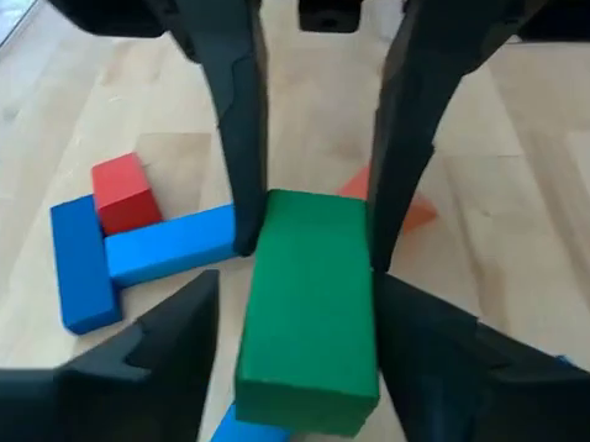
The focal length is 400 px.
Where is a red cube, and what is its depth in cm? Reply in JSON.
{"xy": [124, 191], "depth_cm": 20.5}
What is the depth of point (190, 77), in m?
0.293
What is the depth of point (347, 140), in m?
0.248
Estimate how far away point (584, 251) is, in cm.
19.7
